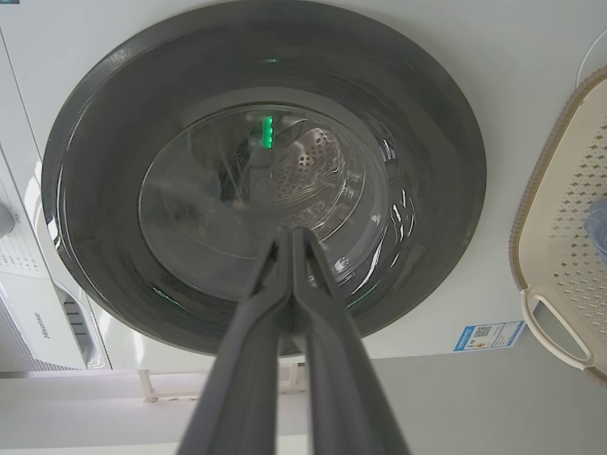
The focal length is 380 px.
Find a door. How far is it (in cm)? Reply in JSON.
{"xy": [97, 131], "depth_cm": 34.7}
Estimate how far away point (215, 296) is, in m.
0.534
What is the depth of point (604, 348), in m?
0.400
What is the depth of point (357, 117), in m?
0.389
